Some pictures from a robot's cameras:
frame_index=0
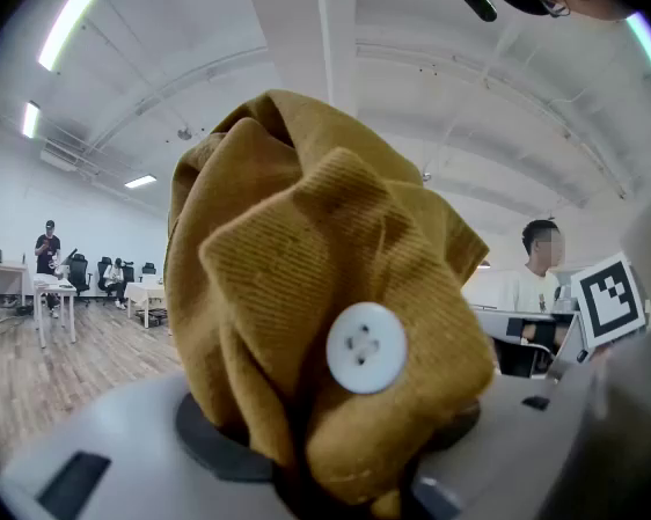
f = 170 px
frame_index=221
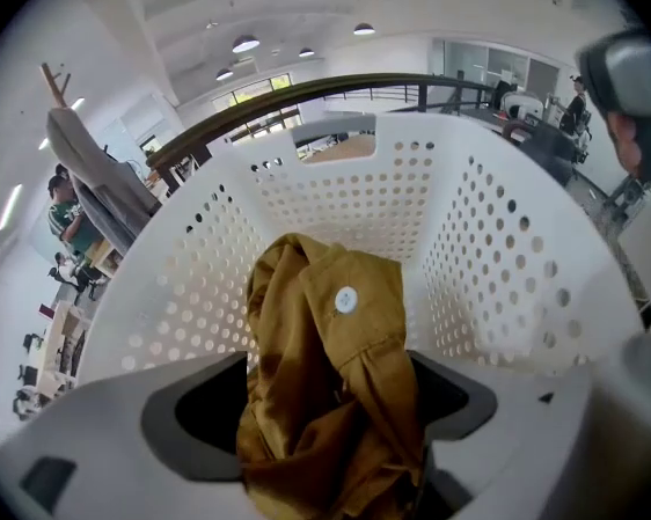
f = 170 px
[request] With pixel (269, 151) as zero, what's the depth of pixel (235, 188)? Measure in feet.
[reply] about 0.1 ft
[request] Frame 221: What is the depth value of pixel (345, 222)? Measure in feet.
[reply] about 0.8 ft
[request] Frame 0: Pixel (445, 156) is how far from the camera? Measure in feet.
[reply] about 7.2 ft
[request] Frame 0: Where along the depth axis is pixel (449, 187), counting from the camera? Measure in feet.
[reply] about 11.1 ft
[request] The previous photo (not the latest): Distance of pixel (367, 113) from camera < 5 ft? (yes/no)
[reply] no
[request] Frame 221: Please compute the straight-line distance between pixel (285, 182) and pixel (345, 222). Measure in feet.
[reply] about 0.3 ft
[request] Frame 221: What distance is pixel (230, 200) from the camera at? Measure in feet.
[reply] about 0.6 ft
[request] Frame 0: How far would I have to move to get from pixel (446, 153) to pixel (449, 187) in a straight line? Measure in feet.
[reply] about 5.1 ft
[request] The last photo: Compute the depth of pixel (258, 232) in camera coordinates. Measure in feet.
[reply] about 0.8 ft
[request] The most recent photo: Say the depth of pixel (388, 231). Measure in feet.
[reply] about 0.8 ft
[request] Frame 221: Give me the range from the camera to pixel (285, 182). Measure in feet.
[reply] about 0.6 ft
